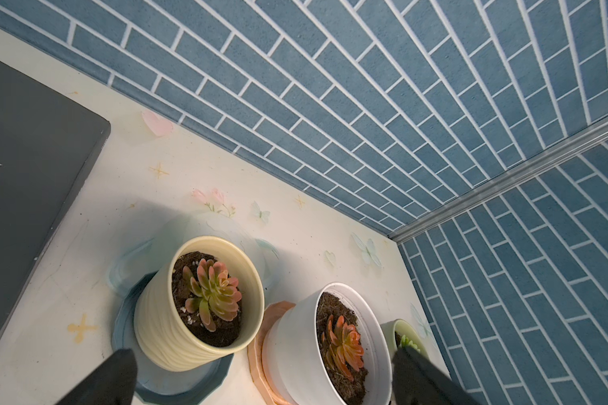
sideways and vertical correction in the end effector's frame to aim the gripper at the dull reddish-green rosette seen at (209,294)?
Shift 52 millimetres left and 102 millimetres down.
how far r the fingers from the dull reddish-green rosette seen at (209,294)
169 millimetres in a straight line.
